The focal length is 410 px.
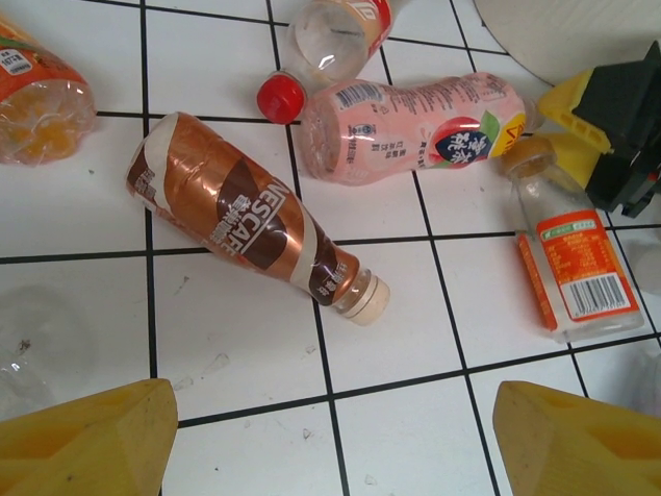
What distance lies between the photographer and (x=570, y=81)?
0.290m

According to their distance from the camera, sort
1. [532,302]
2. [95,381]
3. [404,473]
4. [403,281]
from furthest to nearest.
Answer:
[532,302] → [403,281] → [404,473] → [95,381]

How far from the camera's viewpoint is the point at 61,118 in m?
0.226

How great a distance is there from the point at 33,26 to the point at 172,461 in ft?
0.971

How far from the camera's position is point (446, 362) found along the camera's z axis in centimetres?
28.3

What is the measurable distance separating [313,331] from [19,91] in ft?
0.659

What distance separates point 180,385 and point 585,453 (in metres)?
0.212

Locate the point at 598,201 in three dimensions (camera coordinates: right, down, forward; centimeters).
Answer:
(21.9, -3.8, 33.6)

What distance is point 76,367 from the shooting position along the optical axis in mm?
216

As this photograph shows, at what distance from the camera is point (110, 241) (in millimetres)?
244

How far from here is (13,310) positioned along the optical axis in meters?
0.217

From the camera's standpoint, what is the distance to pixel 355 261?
253 mm

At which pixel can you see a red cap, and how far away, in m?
(281, 98), 0.279 m

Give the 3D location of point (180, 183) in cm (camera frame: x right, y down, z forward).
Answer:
(-7.7, -3.3, 21.1)

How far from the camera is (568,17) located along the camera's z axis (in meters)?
0.375

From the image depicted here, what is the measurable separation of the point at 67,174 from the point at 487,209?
0.308 m

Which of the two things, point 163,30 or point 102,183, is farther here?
point 163,30

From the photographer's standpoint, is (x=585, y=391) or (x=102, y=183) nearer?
(x=102, y=183)
